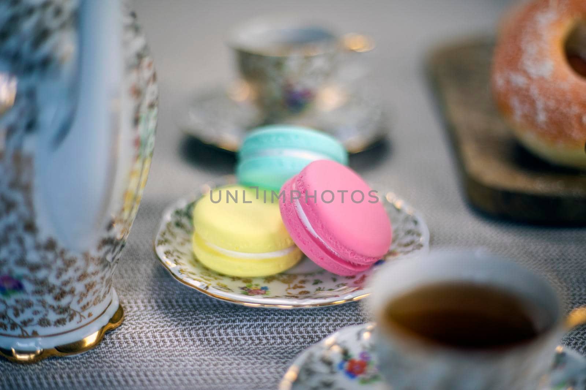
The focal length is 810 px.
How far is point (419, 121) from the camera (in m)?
0.535
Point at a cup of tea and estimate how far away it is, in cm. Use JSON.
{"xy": [289, 61], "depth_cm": 47.2}
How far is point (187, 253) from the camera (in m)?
0.369
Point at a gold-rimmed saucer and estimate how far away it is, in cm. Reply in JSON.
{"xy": [288, 281], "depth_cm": 35.9}
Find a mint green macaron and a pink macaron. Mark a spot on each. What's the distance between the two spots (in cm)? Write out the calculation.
Mint green macaron: pixel (283, 154), depth: about 38.2 cm
Pink macaron: pixel (336, 218), depth: about 34.1 cm
Difference in the image plane: about 3.7 cm
Depth difference = 38.2 - 34.1 = 4.1 cm
Straight-line distance = sqrt(difference in the image plane^2 + depth difference^2) = sqrt(3.7^2 + 4.1^2) = 5.5 cm
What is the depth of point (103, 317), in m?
0.335
